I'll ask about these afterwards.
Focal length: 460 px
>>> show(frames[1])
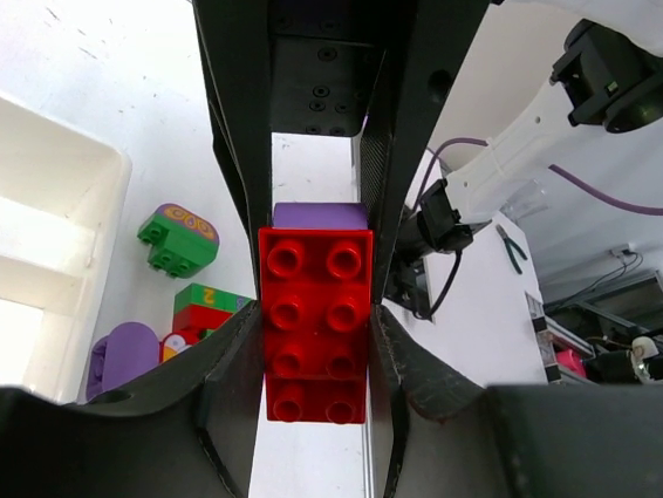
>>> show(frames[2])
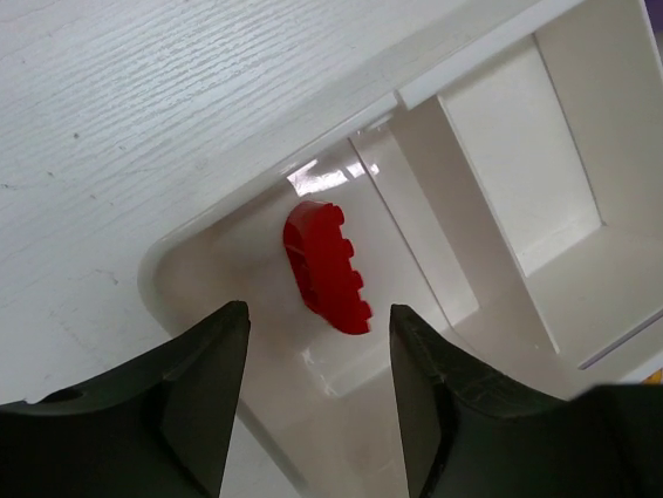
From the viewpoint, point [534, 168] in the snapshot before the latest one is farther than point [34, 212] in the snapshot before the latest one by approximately 5.2 inches.
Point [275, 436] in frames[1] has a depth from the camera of 16.4 inches.
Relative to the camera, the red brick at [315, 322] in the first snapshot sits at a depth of 5.3 inches.
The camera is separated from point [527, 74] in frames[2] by 9.2 inches.
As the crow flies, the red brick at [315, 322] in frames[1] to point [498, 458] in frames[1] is 3.9 inches.
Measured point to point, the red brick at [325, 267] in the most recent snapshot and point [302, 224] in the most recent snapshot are 0.9 inches apart.
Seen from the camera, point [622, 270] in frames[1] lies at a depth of 100.0 inches.
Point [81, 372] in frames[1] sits 9.5 inches from the camera.
